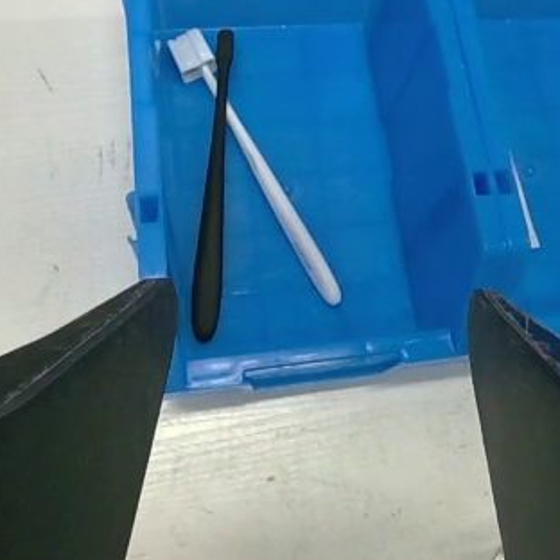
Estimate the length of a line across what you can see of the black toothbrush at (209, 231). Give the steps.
Actual size ≈ 18.1 cm
Endpoints: (204, 342), (219, 31)
Apparent size = sqrt((219 - 204)^2 + (342 - 31)^2) = 311 px
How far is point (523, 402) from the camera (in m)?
0.103
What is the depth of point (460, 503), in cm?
36.5
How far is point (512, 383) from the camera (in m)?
0.109
